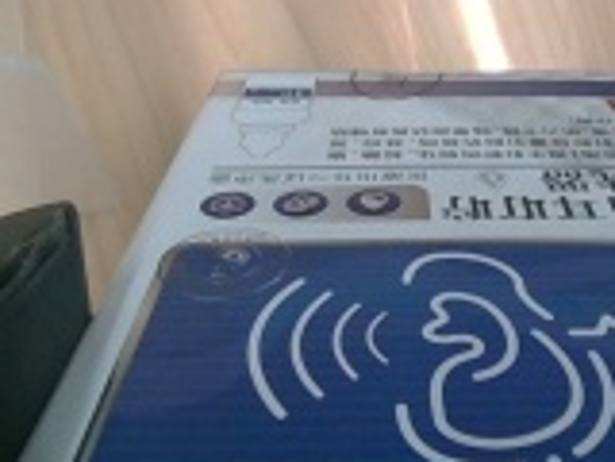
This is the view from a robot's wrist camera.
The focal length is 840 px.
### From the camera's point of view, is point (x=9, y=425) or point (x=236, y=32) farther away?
point (x=236, y=32)

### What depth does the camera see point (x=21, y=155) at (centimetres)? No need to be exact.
around 19cm

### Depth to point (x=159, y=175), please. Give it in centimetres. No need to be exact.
around 19cm

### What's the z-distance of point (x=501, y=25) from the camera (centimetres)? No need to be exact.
around 20cm

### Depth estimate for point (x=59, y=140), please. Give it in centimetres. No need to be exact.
around 19cm

